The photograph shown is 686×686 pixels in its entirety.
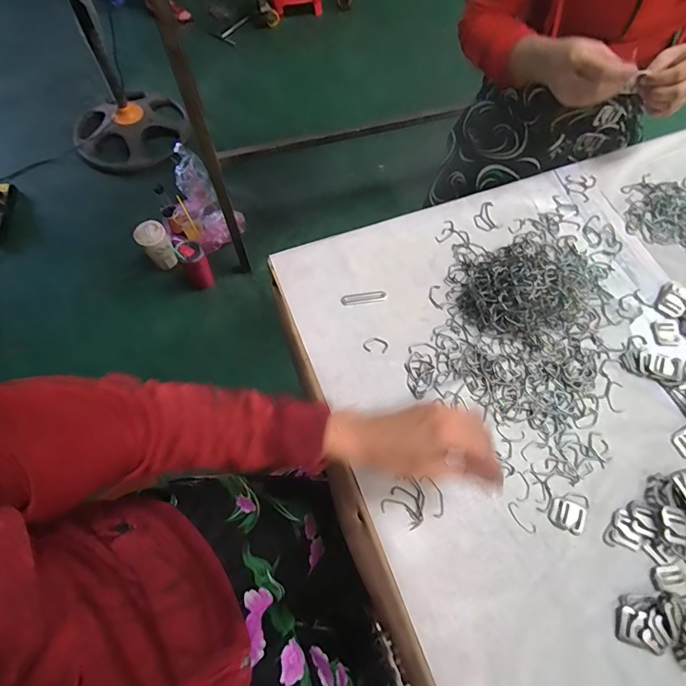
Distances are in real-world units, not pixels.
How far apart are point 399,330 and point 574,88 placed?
38.9 cm

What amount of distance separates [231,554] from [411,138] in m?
1.68

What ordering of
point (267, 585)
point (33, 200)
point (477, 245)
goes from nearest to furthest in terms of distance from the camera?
point (267, 585), point (477, 245), point (33, 200)

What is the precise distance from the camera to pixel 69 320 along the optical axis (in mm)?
1453

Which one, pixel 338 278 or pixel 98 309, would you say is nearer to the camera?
pixel 338 278

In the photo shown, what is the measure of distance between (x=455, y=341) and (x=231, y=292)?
1090 mm

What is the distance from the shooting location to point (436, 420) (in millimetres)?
339

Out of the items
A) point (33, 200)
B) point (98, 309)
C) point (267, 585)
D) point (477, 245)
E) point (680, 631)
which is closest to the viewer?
point (680, 631)

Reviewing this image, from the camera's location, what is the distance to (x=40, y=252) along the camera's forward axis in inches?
58.62

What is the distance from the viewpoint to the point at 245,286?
1.45 meters

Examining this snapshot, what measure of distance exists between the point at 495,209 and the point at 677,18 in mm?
380

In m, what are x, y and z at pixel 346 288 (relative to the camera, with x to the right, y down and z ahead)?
(0.004, -0.072, 0.550)

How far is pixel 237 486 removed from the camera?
0.58 metres

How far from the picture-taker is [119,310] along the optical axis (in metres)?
1.48

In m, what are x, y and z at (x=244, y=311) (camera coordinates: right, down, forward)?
(-0.344, -0.112, 1.458)

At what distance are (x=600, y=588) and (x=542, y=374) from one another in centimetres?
22.3

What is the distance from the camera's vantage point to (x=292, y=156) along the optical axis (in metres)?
1.63

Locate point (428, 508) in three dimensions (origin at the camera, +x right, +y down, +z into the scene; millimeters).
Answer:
(90, 176, 440)

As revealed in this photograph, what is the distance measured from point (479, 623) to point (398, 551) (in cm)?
10.0

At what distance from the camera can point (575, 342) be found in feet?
1.71

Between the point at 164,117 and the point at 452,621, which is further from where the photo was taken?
the point at 164,117

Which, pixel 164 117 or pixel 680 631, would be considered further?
pixel 164 117

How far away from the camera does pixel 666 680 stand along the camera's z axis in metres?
0.38
